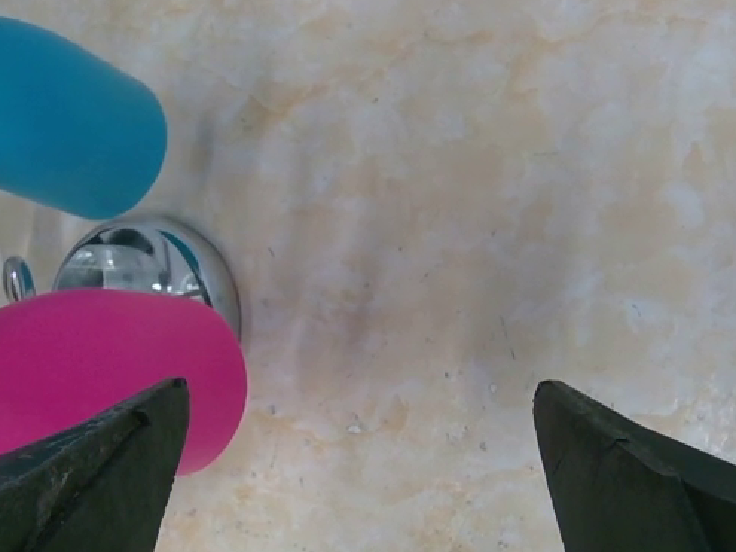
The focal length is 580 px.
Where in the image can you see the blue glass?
[31, 113]

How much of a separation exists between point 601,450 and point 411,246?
9.21 inches

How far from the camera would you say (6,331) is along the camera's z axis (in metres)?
0.185

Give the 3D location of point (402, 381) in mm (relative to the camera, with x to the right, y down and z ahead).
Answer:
(20, 60, 327)

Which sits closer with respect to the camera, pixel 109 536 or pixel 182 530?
pixel 109 536

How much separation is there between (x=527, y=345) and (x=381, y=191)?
0.121m

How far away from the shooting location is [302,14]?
1.226 feet

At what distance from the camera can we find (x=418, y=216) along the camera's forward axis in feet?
1.097

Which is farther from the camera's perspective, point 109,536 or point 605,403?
point 605,403

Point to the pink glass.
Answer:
(76,380)

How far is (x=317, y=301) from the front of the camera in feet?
1.150

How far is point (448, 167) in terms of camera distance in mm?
331

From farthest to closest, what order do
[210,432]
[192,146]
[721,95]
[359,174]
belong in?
1. [192,146]
2. [359,174]
3. [721,95]
4. [210,432]

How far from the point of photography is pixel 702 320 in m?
0.279

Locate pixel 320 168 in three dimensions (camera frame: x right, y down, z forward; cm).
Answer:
(-2.9, -6.4, 35.9)

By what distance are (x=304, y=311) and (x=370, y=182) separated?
0.087m

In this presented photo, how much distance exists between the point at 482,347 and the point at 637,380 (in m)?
0.079

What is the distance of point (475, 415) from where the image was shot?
312mm

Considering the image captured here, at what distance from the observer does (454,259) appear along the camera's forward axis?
324 millimetres
